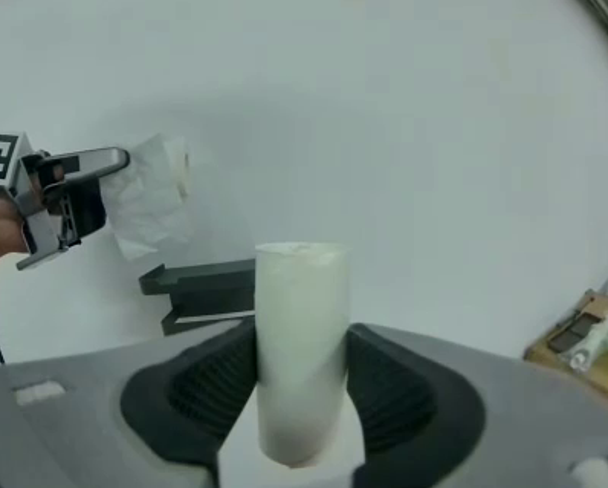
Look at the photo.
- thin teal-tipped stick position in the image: Thin teal-tipped stick not found
- viewer distance to pixel (307,54): 34 centimeters
- pixel (223,57) depth: 32 centimeters
- pixel of the roll: (158,196)
- pale tube in frame: Yes
